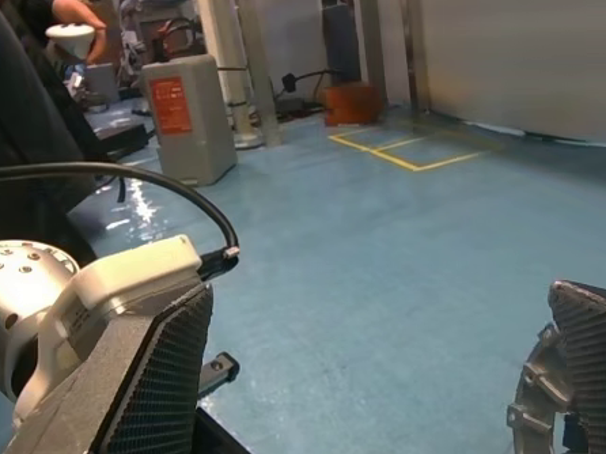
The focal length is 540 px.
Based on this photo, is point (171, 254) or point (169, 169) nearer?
point (171, 254)

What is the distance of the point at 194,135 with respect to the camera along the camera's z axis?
2.671ft

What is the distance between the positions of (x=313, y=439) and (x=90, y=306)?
0.156 metres

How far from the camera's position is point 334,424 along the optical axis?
11.34 inches

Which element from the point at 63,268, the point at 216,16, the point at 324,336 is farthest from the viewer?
the point at 216,16

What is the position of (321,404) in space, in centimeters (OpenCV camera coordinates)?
(1.1, 10.2, 30.6)

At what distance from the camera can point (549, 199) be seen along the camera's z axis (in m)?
0.557

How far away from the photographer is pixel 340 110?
1.104 meters

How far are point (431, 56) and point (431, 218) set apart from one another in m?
0.549

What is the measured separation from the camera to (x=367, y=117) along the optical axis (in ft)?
3.586

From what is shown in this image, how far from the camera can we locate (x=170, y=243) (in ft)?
0.630

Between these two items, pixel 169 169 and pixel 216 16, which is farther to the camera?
pixel 216 16

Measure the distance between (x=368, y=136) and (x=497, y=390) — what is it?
71.0 cm

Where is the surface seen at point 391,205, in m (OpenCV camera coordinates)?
(0.102, -0.023, 0.613)

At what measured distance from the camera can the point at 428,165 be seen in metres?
0.747

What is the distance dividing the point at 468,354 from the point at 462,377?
23 millimetres

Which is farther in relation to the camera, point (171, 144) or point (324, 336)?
point (171, 144)

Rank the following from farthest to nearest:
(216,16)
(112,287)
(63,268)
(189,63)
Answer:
1. (216,16)
2. (189,63)
3. (63,268)
4. (112,287)

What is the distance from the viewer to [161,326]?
7.9cm

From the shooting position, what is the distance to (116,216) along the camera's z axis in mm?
741

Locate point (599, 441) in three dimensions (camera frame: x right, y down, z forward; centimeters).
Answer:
(4.8, 3.5, 8.4)

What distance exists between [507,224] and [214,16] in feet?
2.274

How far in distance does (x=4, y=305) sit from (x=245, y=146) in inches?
31.36
